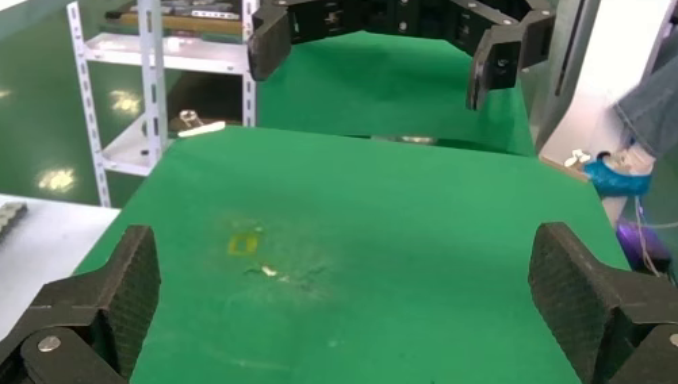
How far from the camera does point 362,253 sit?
65.2 centimetres

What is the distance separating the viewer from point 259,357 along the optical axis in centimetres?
51.2

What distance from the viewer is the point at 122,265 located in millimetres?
132

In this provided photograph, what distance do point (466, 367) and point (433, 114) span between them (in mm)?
925

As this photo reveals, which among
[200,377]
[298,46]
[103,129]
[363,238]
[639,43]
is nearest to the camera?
[200,377]

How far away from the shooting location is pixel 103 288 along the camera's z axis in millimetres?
123

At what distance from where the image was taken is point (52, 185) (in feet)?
6.866

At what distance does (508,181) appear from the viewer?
0.815 metres

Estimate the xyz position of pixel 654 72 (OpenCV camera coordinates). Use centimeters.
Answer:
(87.5, -33.3, 169.7)

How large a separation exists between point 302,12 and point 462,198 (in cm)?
49.8

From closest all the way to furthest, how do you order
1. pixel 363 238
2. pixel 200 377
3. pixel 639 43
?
1. pixel 200 377
2. pixel 363 238
3. pixel 639 43

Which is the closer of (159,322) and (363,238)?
(159,322)

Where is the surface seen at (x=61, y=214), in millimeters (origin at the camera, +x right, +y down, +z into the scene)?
(-413, 33, 848)

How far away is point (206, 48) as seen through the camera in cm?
150.1

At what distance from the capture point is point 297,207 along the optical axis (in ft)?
2.345

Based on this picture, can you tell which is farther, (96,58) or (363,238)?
(96,58)

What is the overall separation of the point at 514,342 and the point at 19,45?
3455mm

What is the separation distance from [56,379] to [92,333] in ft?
0.064

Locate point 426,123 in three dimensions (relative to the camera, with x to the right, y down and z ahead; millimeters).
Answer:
(203, -159, 1397)

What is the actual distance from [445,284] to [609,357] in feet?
1.647

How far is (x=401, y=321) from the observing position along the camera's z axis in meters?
0.570

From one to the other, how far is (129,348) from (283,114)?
4.232ft

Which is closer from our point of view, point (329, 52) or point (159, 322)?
point (159, 322)
